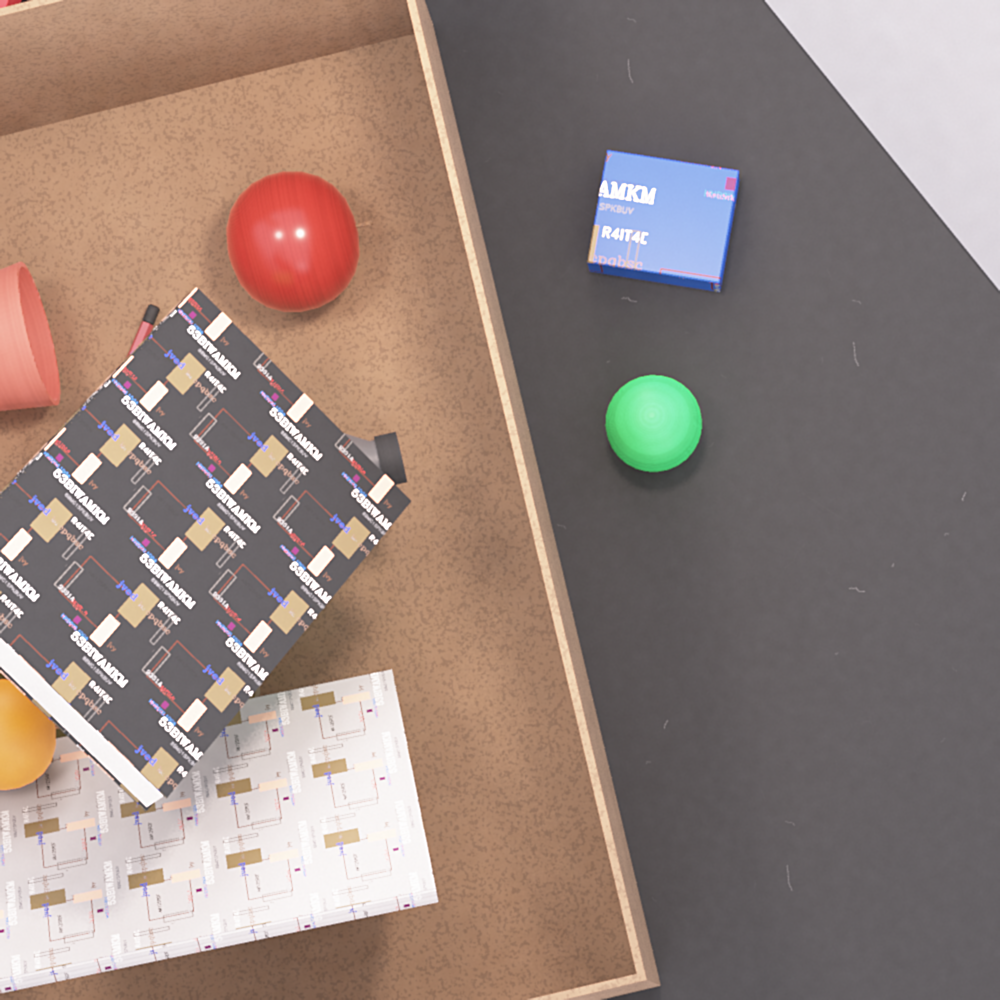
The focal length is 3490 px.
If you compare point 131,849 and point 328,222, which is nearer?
point 131,849

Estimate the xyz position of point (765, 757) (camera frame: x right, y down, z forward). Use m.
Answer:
(0.157, 0.152, 2.056)

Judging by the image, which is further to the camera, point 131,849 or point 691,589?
point 691,589

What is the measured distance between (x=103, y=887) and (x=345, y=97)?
0.54m

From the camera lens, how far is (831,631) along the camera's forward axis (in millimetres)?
2064

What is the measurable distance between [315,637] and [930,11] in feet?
3.84

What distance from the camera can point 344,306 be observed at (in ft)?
6.94

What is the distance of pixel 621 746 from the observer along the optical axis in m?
2.06

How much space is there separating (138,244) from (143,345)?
0.24 metres

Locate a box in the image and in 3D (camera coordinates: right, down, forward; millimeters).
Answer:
[663, 221], at (98, -166, 2082)

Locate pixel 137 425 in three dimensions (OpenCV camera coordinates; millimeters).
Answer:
(-195, -40, 1879)

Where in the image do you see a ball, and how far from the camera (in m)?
(653,423), 2.034 m

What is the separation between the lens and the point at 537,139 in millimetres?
2124

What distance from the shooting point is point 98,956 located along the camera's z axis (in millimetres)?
1839

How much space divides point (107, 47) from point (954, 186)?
1.15 meters

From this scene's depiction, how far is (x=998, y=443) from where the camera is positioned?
81.63 inches

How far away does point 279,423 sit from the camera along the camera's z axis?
192.8 centimetres

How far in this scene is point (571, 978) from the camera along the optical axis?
2.04 m
